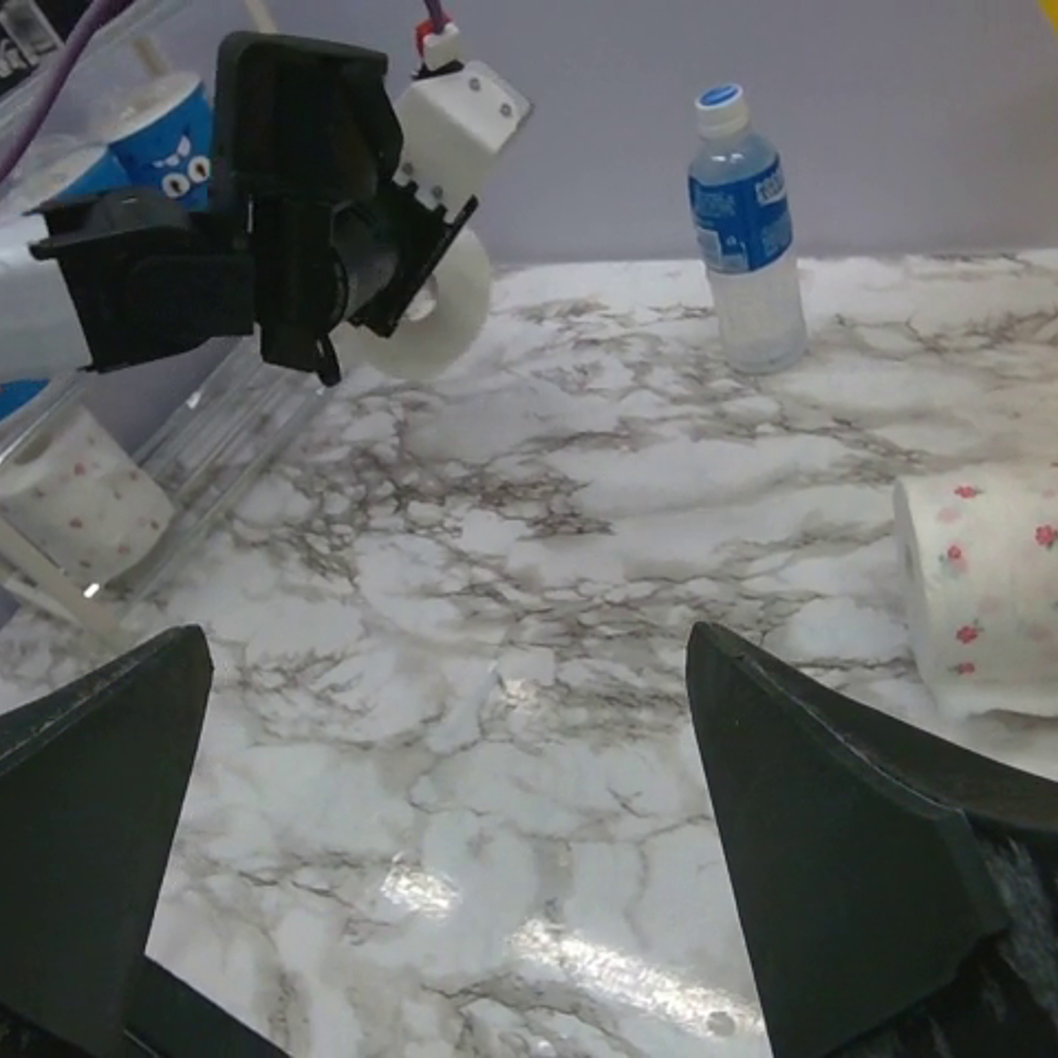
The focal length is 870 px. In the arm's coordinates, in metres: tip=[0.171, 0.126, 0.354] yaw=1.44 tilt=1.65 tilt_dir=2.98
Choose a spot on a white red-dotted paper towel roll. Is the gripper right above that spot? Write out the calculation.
White red-dotted paper towel roll: at (1037, 563)
Where the gripper would land: below the picture
Gap right in the picture ~ 0.182 m
Gap up in the picture ~ 0.170 m
Picture right, in the arm's axes = (cos(yaw), sin(yaw)) = (cos(1.44), sin(1.44)) = (0.130, 0.991)
Picture up, in the arm's axes = (-sin(yaw), cos(yaw)) = (-0.991, 0.130)
Move = gap right * picture right + gap up * picture up = 0.182 * (0.130, 0.991) + 0.170 * (-0.991, 0.130) = (-0.145, 0.202) m
Goal = tip + move = (0.171, 0.126) + (-0.145, 0.202) = (0.026, 0.328) m
Distance to move = sqrt((-0.145)**2 + 0.202**2) = 0.249 m
Lined up (within 0.02 m)? 0.249 >= 0.02, so no
